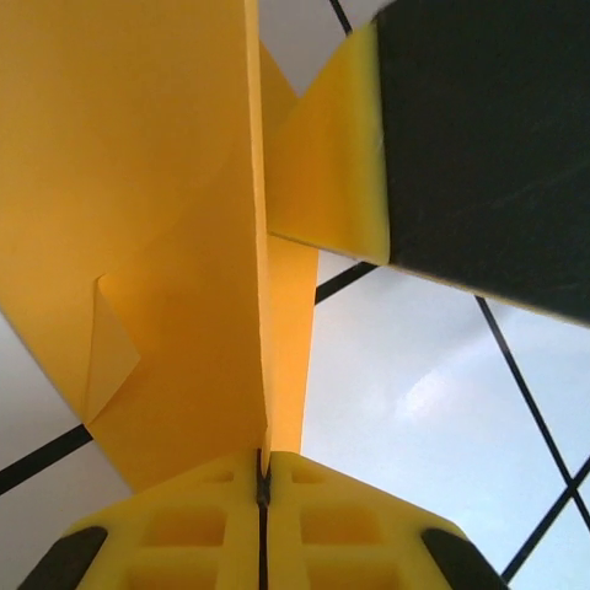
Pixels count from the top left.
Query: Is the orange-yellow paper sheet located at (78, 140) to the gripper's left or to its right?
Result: Left
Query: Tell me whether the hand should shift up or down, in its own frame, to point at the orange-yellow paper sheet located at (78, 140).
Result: Up
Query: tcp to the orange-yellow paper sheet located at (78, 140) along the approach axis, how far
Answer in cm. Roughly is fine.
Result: 4 centimetres
